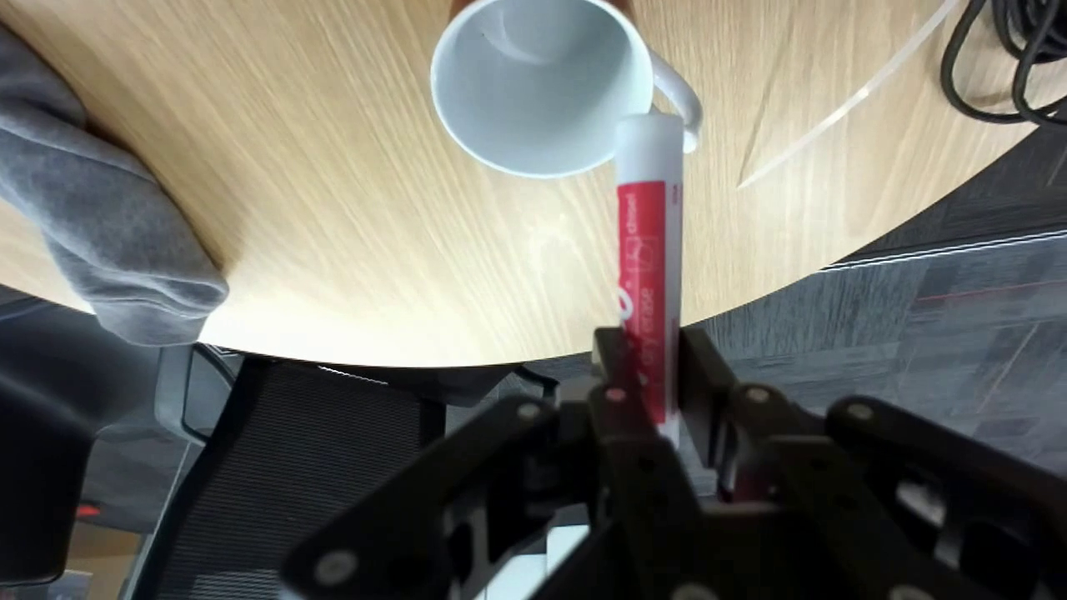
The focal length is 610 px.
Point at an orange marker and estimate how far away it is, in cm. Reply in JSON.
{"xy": [650, 258], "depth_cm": 15.2}
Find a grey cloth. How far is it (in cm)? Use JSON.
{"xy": [117, 217], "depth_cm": 38.0}
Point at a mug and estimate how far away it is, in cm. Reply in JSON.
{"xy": [542, 87], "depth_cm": 32.0}
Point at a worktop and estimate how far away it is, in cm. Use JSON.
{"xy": [375, 233], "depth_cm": 44.0}
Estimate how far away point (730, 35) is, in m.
0.327
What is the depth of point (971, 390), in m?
2.114
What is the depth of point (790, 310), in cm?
178.2
